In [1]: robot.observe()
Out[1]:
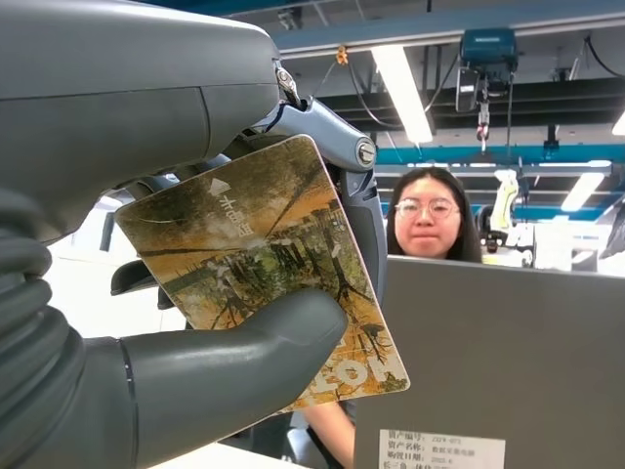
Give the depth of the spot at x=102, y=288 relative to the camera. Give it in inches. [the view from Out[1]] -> 22.3
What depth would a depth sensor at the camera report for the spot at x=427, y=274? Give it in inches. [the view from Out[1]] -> 9.5
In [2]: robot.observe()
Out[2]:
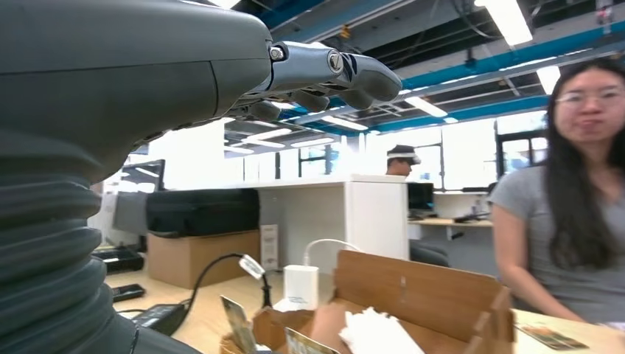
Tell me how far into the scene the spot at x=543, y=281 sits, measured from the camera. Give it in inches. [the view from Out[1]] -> 9.2
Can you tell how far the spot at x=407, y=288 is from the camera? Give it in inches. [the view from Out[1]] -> 9.5
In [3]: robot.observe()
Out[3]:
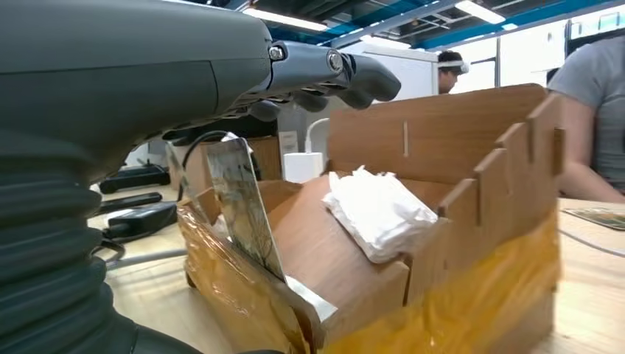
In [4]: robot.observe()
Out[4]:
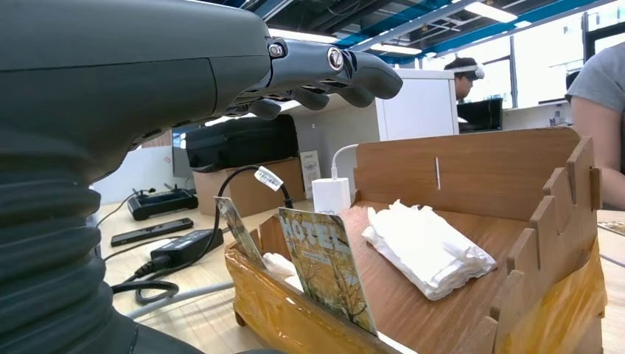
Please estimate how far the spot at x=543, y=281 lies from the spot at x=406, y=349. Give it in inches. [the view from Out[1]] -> 3.5
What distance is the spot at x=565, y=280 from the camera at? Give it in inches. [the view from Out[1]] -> 9.2
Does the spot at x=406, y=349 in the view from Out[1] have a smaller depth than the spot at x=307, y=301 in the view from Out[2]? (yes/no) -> yes
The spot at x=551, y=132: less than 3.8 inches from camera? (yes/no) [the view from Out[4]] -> no
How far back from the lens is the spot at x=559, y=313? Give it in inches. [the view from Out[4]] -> 5.7
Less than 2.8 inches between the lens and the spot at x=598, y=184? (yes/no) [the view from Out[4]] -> no
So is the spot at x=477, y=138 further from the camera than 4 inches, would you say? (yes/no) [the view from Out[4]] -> yes
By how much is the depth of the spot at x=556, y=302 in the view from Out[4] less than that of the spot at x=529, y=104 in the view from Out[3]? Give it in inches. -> 1.0
